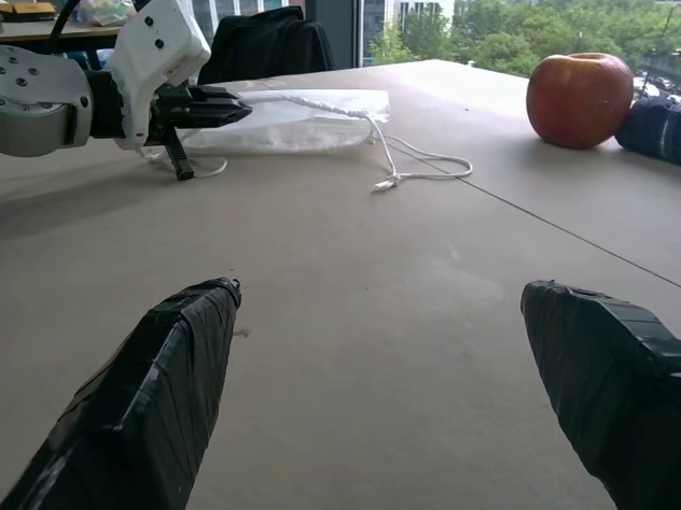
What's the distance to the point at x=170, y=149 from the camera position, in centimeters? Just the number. 32.7
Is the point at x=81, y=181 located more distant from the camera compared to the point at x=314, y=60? No
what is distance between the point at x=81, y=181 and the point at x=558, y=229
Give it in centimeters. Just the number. 35.6
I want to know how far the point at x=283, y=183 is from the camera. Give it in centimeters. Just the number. 32.4
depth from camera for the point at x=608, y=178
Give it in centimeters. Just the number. 33.3
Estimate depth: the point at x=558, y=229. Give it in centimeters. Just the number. 26.0
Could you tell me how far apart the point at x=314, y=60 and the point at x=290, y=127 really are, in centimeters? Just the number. 63.0
